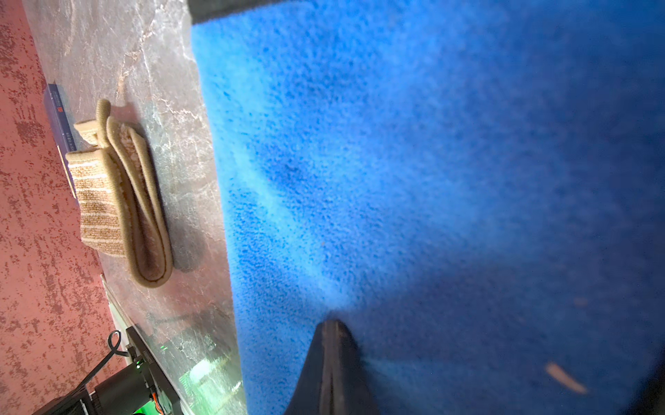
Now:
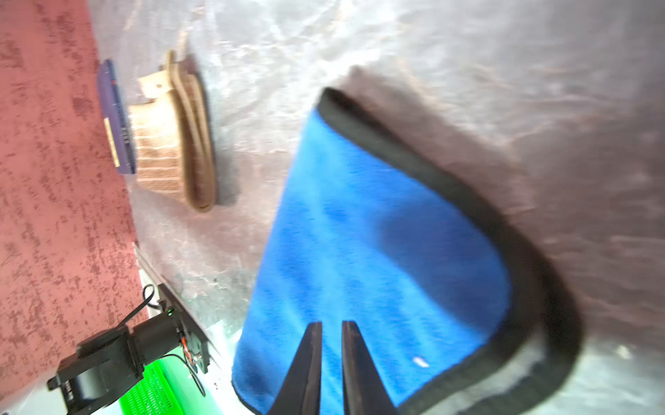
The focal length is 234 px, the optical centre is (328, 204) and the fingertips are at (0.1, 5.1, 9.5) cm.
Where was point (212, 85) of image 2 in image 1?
[156, 145]
